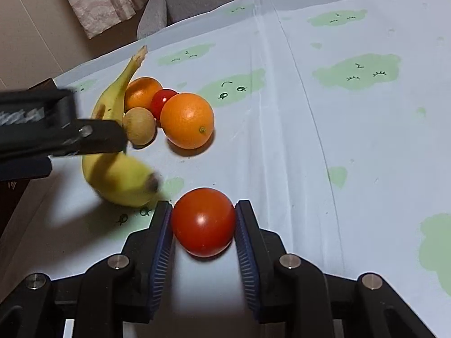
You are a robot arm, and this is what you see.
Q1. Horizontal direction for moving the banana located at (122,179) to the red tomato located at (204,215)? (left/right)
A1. right

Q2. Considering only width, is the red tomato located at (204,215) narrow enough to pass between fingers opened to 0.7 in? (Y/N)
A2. N

